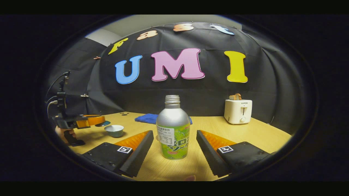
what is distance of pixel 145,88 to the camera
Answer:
Pixel 145,88 sits about 66.5 cm away.
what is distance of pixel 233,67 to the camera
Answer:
Pixel 233,67 sits about 44.4 cm away.
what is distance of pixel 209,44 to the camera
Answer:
Pixel 209,44 sits about 45.4 cm away.
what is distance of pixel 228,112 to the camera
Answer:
Pixel 228,112 sits about 40.9 cm away.
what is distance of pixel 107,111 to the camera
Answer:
Pixel 107,111 sits about 74.6 cm away.
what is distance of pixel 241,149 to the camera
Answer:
Pixel 241,149 sits about 6.3 cm away.
